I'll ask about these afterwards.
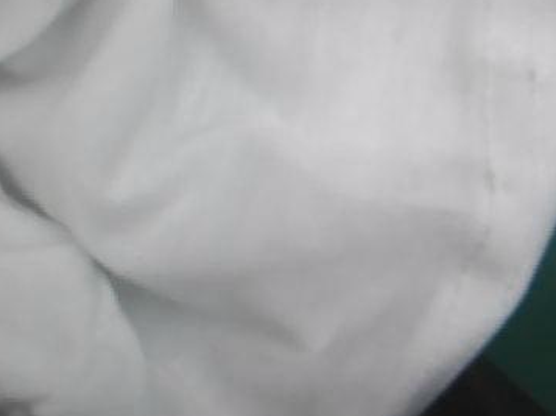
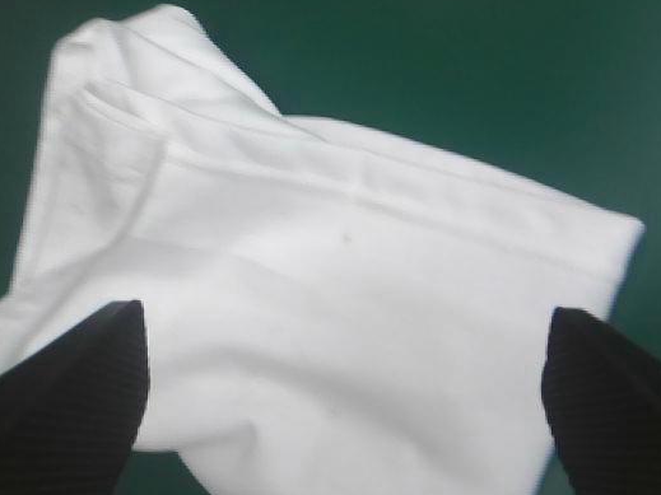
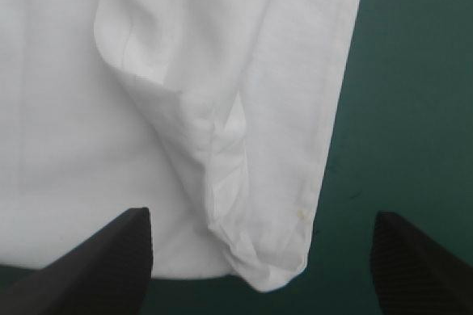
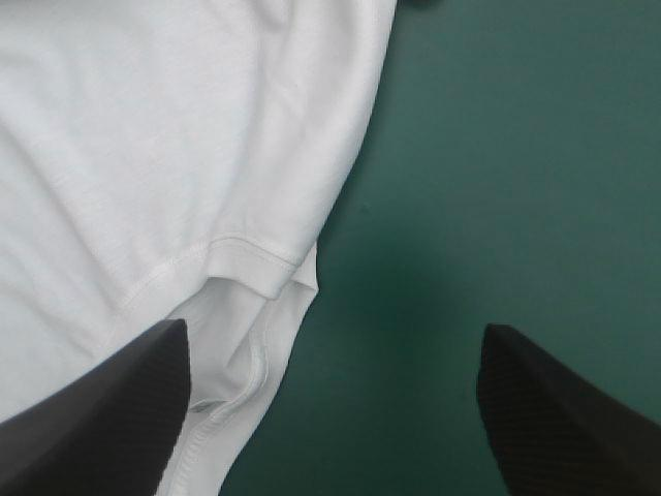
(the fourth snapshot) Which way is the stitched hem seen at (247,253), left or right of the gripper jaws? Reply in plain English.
The stitched hem seen at (247,253) lies to the gripper's left.
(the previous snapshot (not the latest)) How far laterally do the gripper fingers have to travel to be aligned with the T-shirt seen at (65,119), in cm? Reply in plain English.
For the fingers to line up with the T-shirt seen at (65,119), the hand should shift 9.7 centimetres left.
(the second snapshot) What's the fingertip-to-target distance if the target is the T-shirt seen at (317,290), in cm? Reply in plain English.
The T-shirt seen at (317,290) sits 14.4 centimetres from the gripper's fingertips.
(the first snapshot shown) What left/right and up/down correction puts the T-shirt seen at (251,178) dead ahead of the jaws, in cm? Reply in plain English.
Getting the TCP in line with the T-shirt seen at (251,178) takes 0.5 centimetres left and 4.3 centimetres up.
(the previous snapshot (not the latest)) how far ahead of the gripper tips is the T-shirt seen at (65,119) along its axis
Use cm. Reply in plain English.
Only counting the approach direction, the T-shirt seen at (65,119) is forward of the fingertip plane by 8.7 centimetres.
